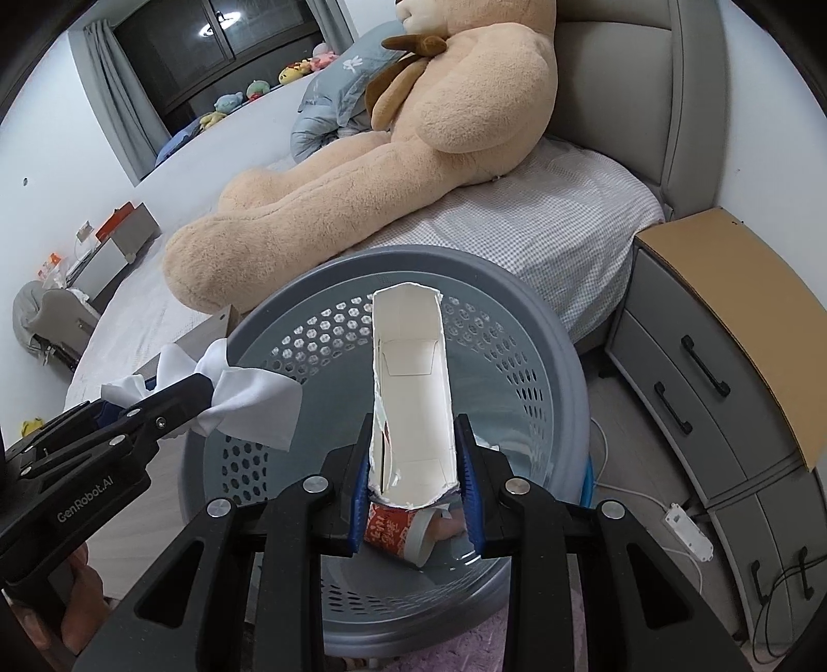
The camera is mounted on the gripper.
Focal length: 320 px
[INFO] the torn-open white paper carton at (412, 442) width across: 0.024 meters.
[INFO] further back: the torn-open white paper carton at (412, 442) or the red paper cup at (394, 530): The red paper cup.
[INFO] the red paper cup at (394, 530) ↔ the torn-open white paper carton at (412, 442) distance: 0.248 meters.
